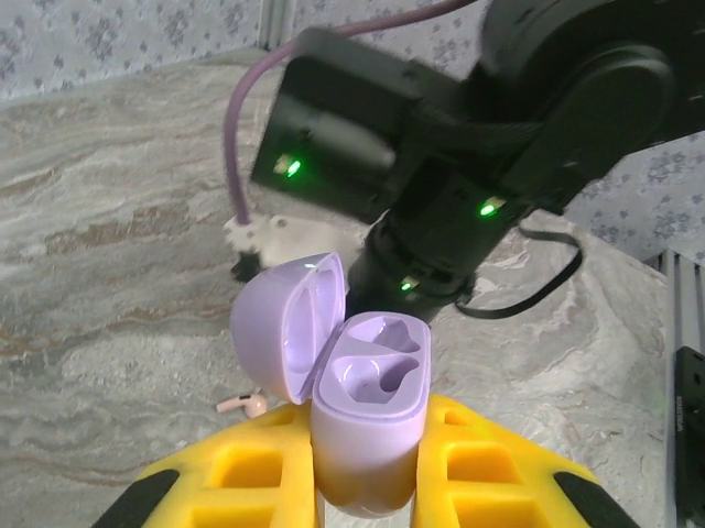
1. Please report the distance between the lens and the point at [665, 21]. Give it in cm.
That's 13.1 centimetres.
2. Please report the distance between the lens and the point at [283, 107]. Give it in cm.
That's 16.6 centimetres.
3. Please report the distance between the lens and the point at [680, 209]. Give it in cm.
That's 59.5 centimetres.
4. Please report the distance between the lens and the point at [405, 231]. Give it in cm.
That's 20.8 centimetres.
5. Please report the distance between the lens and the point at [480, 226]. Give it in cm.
That's 19.3 centimetres.
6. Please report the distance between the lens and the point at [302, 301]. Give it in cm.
That's 8.3 centimetres.
